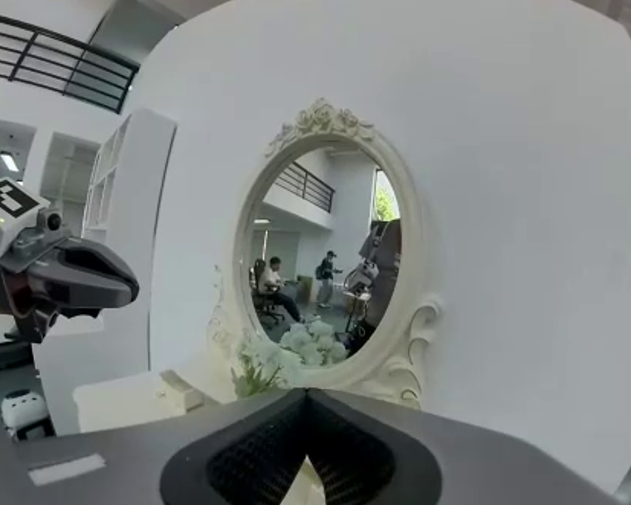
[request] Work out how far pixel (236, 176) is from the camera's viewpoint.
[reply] 731 millimetres.
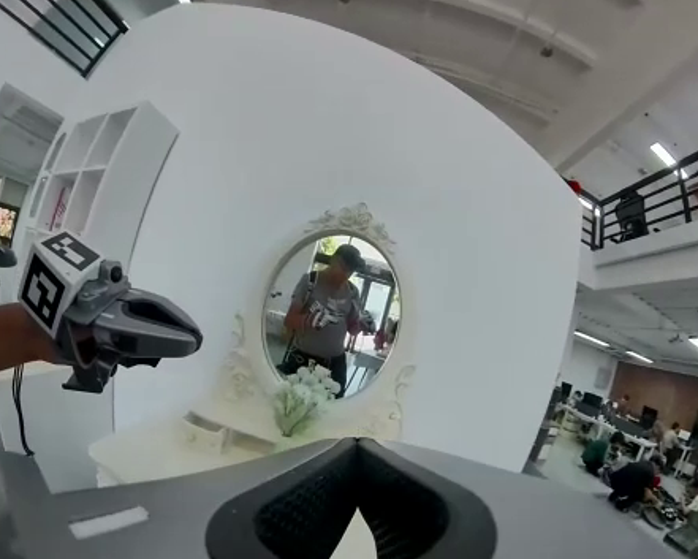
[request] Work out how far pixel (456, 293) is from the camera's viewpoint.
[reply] 757 millimetres.
